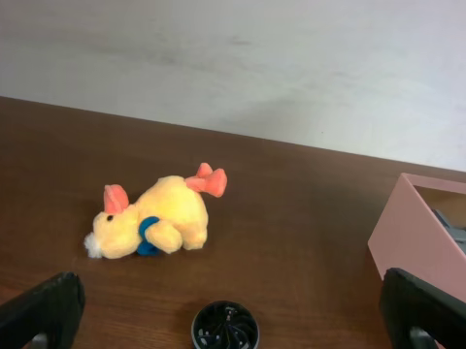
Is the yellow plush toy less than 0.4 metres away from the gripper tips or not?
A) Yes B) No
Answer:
A
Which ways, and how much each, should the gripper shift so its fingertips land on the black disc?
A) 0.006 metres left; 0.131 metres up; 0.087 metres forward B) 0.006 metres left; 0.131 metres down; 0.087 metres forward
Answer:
B
